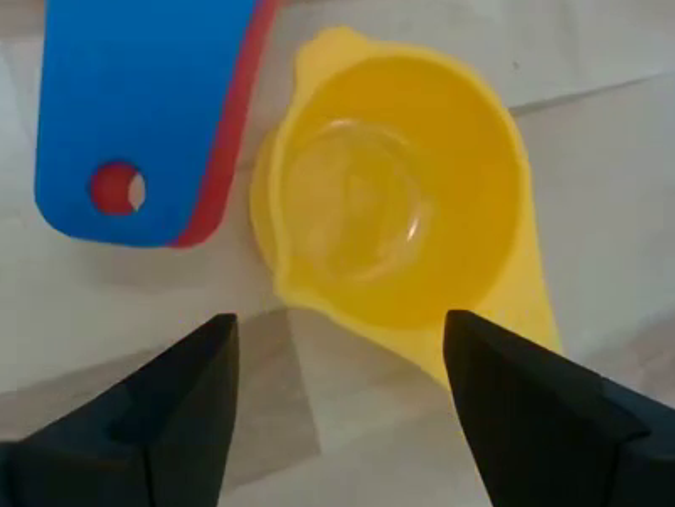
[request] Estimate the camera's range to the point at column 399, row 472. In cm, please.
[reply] The point at column 399, row 472 sits about 18 centimetres away.
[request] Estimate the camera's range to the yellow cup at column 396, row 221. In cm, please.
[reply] The yellow cup at column 396, row 221 sits about 17 centimetres away.
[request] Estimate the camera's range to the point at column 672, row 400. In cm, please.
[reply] The point at column 672, row 400 sits about 23 centimetres away.
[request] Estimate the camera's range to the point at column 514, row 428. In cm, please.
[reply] The point at column 514, row 428 sits about 8 centimetres away.
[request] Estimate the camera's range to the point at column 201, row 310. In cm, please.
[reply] The point at column 201, row 310 sits about 15 centimetres away.
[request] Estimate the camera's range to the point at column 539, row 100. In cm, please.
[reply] The point at column 539, row 100 sits about 20 centimetres away.
